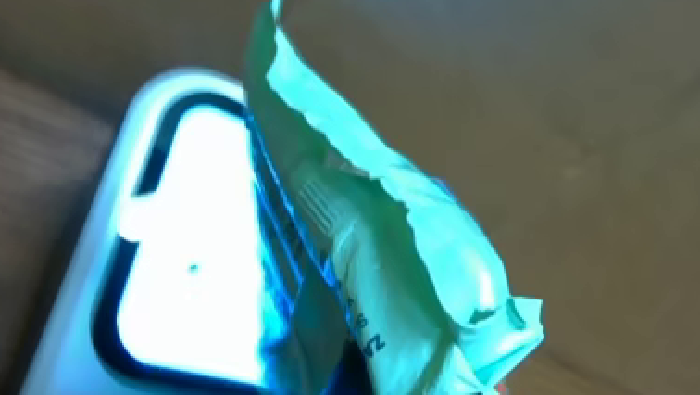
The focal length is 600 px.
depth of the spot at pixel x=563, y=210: 28.4 centimetres.
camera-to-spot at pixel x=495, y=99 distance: 24.5 centimetres.
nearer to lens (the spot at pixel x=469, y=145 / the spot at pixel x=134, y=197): The spot at pixel x=134, y=197.
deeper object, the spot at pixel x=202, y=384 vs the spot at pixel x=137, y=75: The spot at pixel x=137, y=75.
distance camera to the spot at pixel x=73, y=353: 14.8 centimetres.
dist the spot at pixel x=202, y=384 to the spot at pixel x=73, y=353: 3.2 centimetres.
